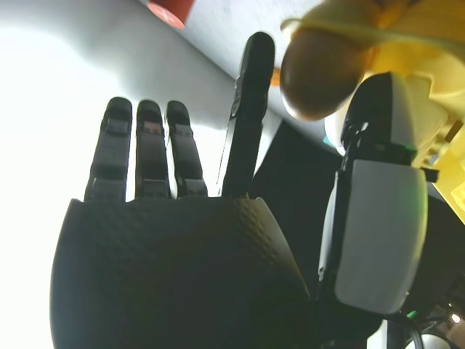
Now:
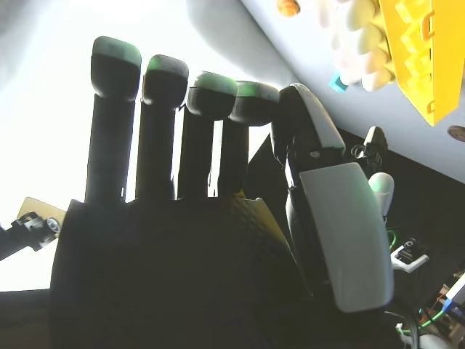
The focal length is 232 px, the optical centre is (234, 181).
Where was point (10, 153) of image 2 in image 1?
out of view
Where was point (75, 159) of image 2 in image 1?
[12, 313]
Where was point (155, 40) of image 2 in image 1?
[84, 136]
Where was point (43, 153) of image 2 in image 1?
out of view
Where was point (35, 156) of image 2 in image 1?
out of view
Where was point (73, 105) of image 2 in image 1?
out of view
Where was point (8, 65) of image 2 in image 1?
out of view
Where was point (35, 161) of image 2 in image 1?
out of view
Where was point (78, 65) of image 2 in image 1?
out of view
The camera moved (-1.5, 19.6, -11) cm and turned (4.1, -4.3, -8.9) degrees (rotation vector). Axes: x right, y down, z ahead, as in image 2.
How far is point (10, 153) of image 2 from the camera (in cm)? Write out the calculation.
Same point in image 1: out of view, so can't triangulate
Estimated depth ≈ 36.3 cm
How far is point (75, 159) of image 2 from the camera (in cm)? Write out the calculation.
Same point in image 1: (12, 313)
Lens distortion: too large to triangulate
Estimated depth ≈ 41.9 cm
